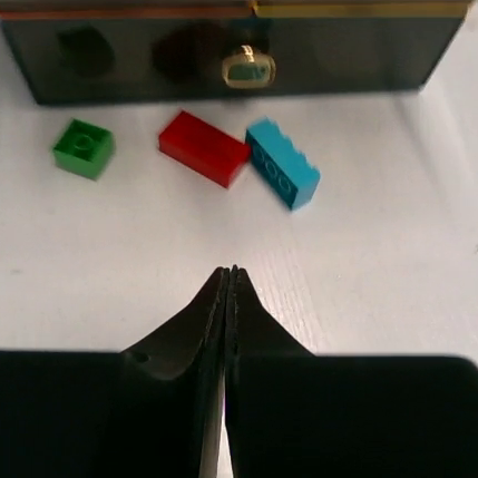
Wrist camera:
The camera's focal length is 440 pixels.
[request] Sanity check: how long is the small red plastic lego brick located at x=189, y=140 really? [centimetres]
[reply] close to 6.5 centimeters
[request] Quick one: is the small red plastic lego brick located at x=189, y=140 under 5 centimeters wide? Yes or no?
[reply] Yes
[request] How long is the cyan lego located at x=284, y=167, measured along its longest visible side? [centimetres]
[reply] Around 6.8 centimeters, longest side.
